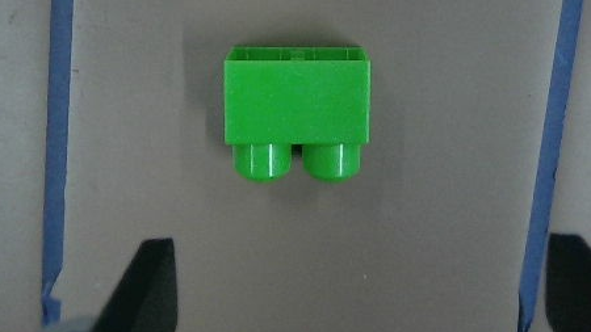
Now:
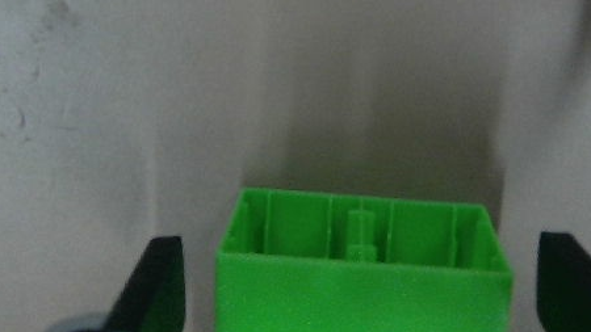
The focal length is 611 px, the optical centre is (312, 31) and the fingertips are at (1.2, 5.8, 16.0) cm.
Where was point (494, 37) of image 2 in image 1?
out of view
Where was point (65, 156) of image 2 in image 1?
[130, 38]
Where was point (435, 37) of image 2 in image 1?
out of view
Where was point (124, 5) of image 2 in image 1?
out of view
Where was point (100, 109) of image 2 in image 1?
[151, 9]
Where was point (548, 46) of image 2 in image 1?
out of view
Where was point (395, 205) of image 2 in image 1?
[315, 50]
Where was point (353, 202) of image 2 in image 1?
[293, 49]
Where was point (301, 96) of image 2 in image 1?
out of view
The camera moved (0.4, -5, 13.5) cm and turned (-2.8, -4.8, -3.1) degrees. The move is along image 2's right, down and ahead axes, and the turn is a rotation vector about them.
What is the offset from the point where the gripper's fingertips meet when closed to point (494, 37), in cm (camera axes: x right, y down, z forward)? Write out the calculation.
Same point in image 1: out of view, so can't triangulate
Estimated depth ≈ 15.1 cm
Right of the camera = (x - centre x) * depth / focal length = (494 - 312) * 15.1 / 611 = 4.5 cm
Down from the camera = (y - centre y) * depth / focal length = (37 - 31) * 15.1 / 611 = 0.1 cm
From the fingertips = (right, down, depth) - fingertips = (4.5, 0.1, 15.1) - (1.2, 5.8, 16.0) = (3.3, -5.7, -0.9) cm
Between the fingers? no
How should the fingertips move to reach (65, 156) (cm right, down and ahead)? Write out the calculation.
Same point in image 1: (130, 38)
Lens distortion: small
Without the rotation = (130, 38) rotated by (2.8, 4.8, 3.1) degrees = (185, 0)
Parallax in y = 0 - 156 = -156 px
Pixels from centre = 0 - 31 = -31 px
Depth = (focal length * move down - pixels from centre * move ahead) / parallax = (611 * (-5) - (-31) * 13.5) / (-156) = (-3055 - (-418.5)) / (-156) = -2636.5 / (-156) = 16.9 cm
Right of the camera = (x - centre x) * depth / focal length = (65 - 312) * 16.9 / 611 = -6.8 cm
Down from the camera = (y - centre y) * depth / focal length = (156 - 31) * 16.9 / 611 = 3.5 cm
From the fingertips = (right, down, depth) - fingertips = (-6.8, 3.5, 16.9) - (1.2, 5.8, 16.0) = (-8.0, -2.3, 0.9) cm
Between the fingers? no
